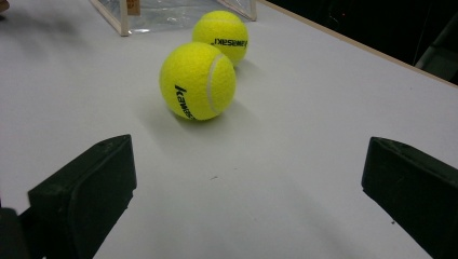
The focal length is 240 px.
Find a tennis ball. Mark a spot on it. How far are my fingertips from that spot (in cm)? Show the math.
Where the fingertips would meet: at (247, 147), depth ≈ 11.2 cm
Tennis ball: at (198, 72), depth ≈ 17.6 cm
Ahead = object depth - fingertip depth = 17.6 - 11.2 = 6.4 cm
Right of the fingertips ≈ -3.1 cm
Down from the fingertips ≈ -5.1 cm
Straight-line distance = sqrt(ahead^2 + right^2 + down^2) = sqrt(6.4^2 + (-3.1)^2 + (-5.1)^2) = 8.8 cm
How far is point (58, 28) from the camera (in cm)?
31.9
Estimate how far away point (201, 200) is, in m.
0.159
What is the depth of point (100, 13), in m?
0.377
